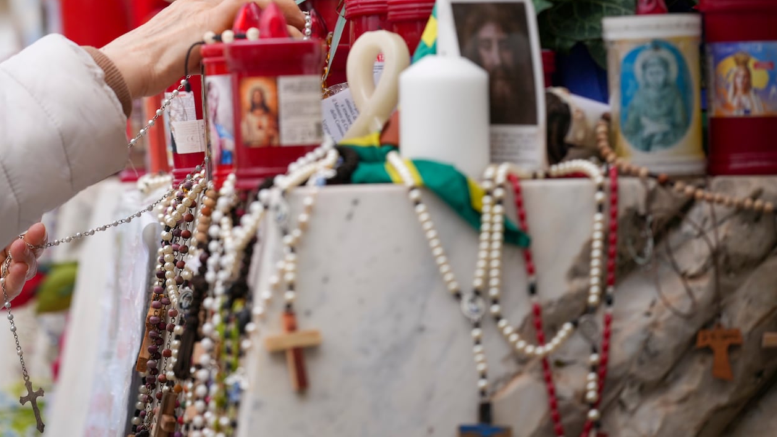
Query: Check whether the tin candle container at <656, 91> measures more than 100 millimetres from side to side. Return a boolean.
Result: false
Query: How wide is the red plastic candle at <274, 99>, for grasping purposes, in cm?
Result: 9.0 centimetres
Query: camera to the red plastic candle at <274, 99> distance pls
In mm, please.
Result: 1149 millimetres
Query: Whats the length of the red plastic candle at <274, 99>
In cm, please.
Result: 14.5 centimetres
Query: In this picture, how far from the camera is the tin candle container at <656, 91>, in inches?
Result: 45.5 inches
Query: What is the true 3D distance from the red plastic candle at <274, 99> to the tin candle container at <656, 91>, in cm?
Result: 30.9 centimetres
